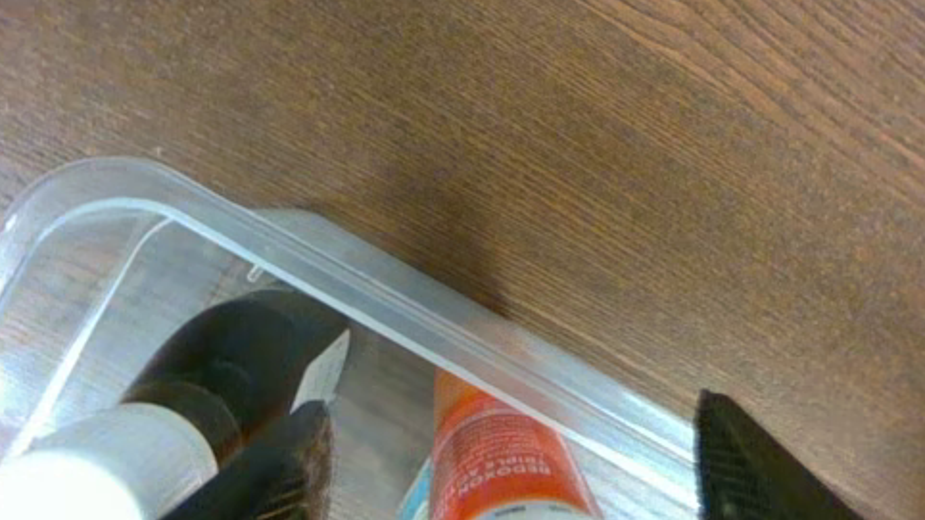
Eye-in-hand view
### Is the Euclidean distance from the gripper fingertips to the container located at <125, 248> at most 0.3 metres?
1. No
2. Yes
2.

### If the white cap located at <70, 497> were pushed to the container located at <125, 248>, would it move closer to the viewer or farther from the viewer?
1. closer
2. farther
2.

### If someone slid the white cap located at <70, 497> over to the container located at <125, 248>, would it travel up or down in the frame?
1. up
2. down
1.

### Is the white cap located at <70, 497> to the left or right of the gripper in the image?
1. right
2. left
2.

